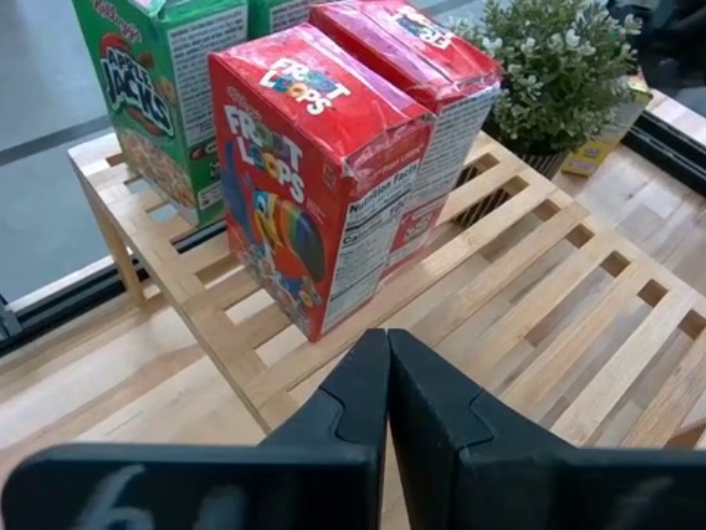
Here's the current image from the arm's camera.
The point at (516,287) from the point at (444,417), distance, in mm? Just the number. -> 240
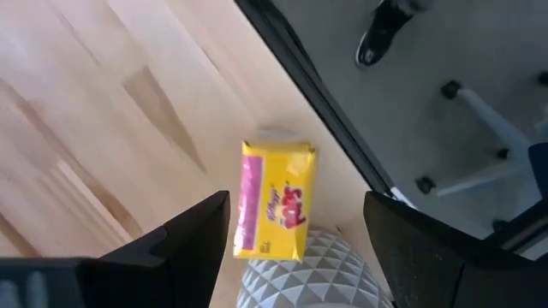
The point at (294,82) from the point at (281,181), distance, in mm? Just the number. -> 147
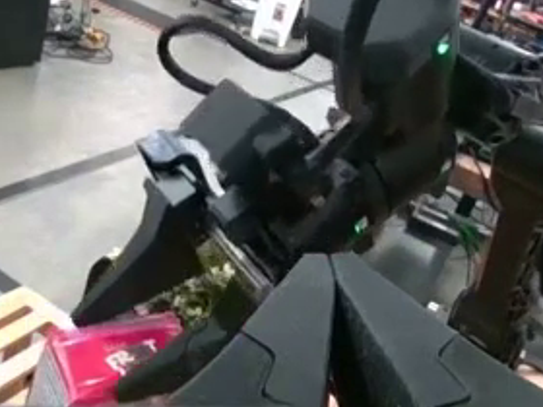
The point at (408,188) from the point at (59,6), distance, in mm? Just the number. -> 4646
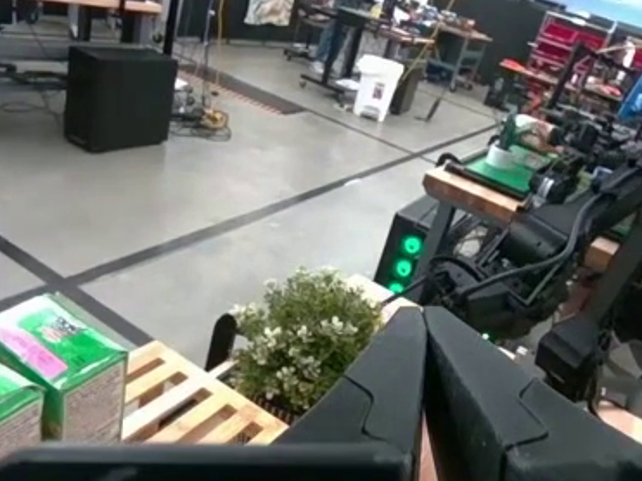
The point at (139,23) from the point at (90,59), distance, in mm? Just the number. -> 644
